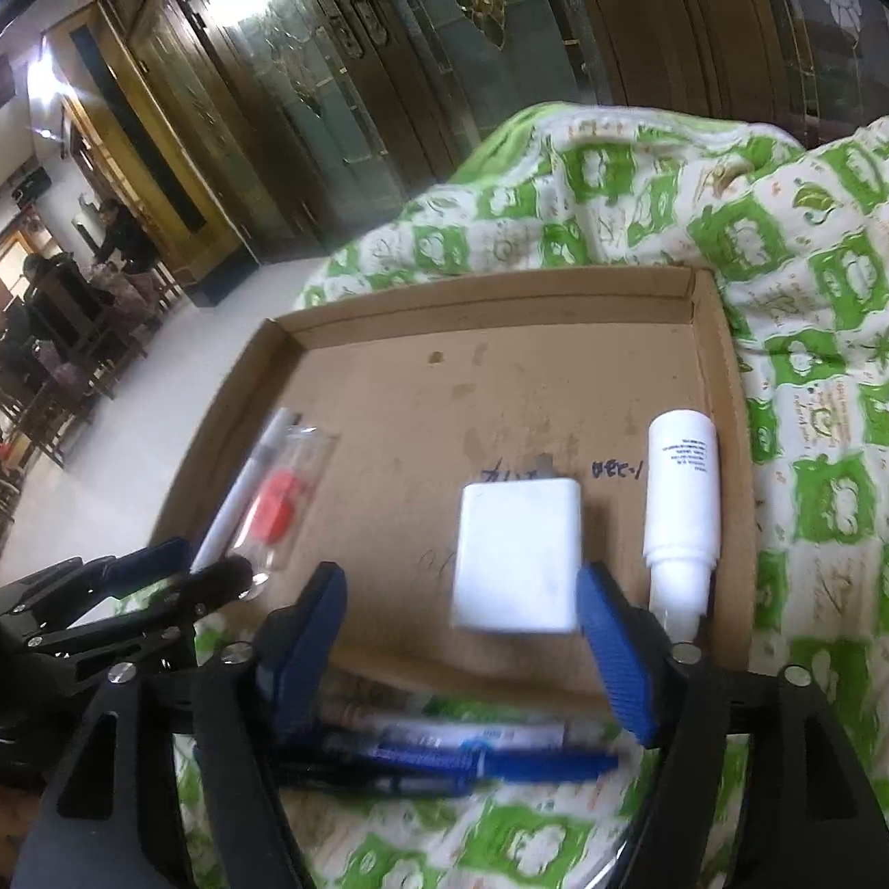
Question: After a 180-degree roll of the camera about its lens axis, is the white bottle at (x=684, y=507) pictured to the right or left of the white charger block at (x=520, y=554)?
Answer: Left

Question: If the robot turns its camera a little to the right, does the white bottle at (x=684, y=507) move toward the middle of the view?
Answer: Yes

